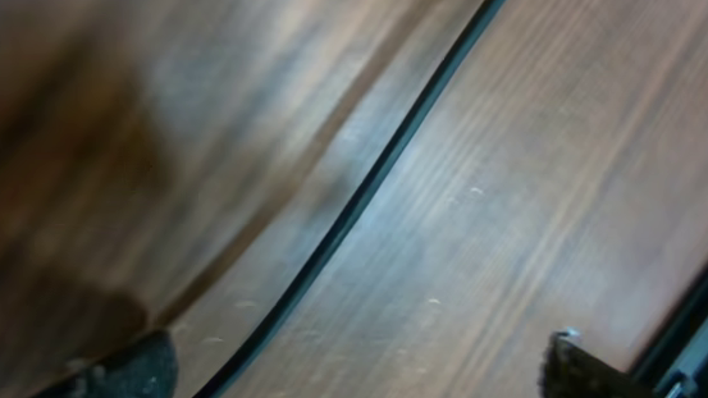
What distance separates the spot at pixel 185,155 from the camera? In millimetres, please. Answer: 88 millimetres
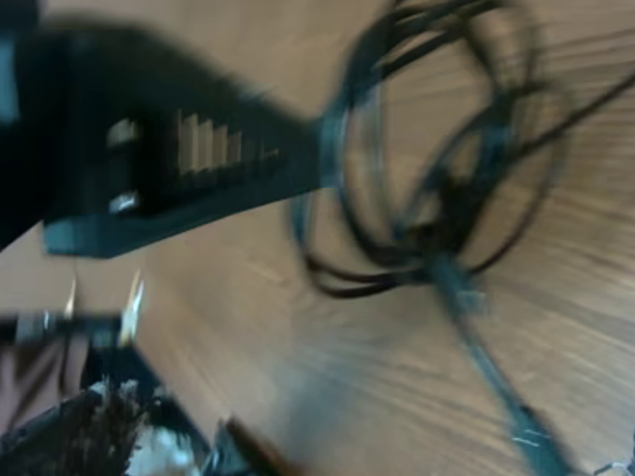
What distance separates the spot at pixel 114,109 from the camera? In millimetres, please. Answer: 164 millimetres
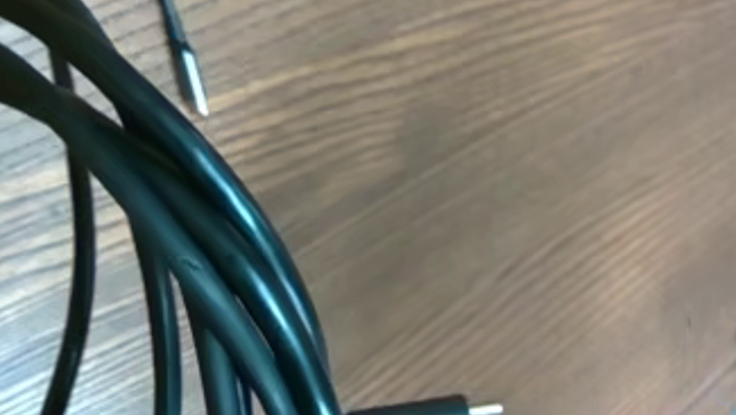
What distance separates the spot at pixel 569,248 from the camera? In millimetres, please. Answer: 527 millimetres
